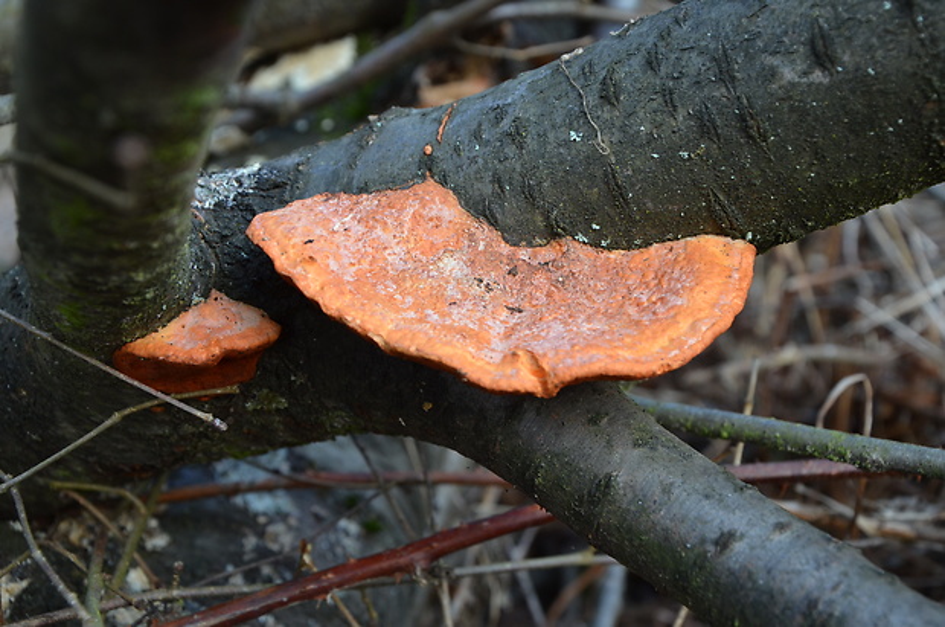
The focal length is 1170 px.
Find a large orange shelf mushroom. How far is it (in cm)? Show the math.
Pixel: (505, 290)
Endpoints: (253, 240), (729, 322)
Span in the image = sqrt((729 - 253)^2 + (322 - 240)^2) = 483 px
Real span ≈ 9.0 cm
Distance = focal length * real span / span in the image = 1170 * 9.0 / 483 = 21.8 cm
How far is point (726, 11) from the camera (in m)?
0.215
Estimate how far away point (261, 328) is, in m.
0.233
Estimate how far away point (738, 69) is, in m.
0.211
